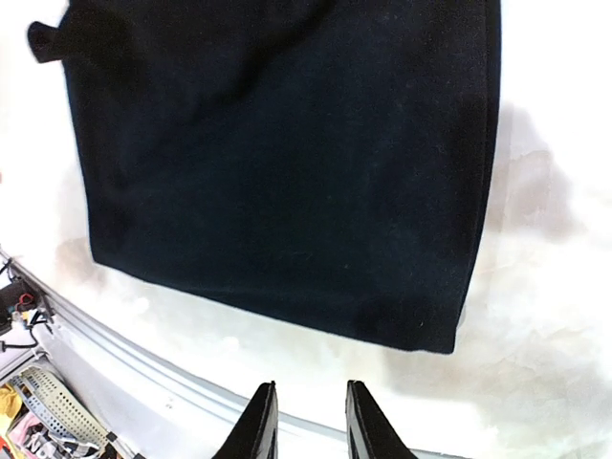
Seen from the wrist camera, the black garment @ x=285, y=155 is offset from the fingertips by 0.4 inches left.
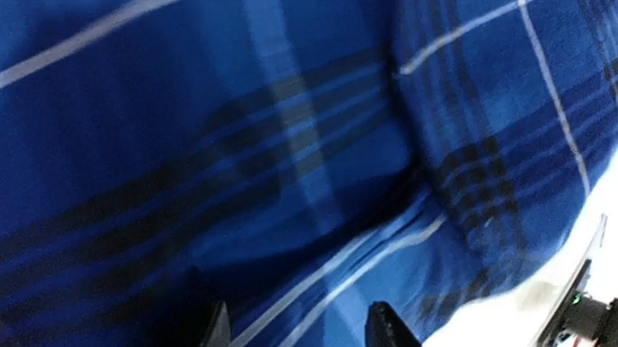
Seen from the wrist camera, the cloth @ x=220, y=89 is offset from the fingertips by 0.9 inches left.
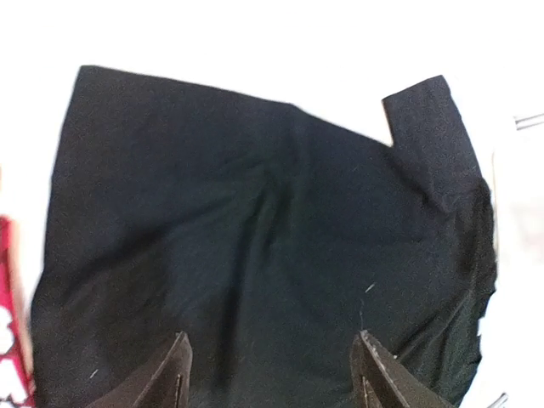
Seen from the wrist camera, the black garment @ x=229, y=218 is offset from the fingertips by 1.5 inches left.
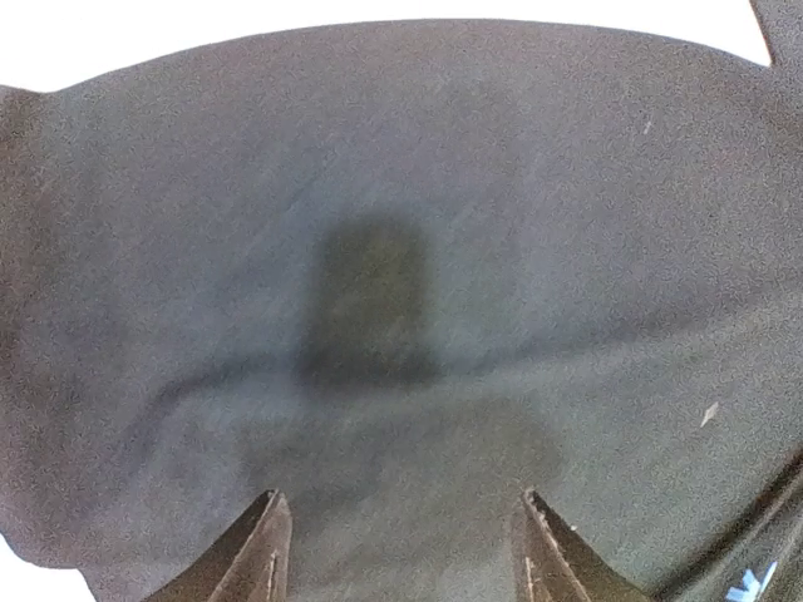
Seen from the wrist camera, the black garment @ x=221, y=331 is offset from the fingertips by 2.7 inches left.
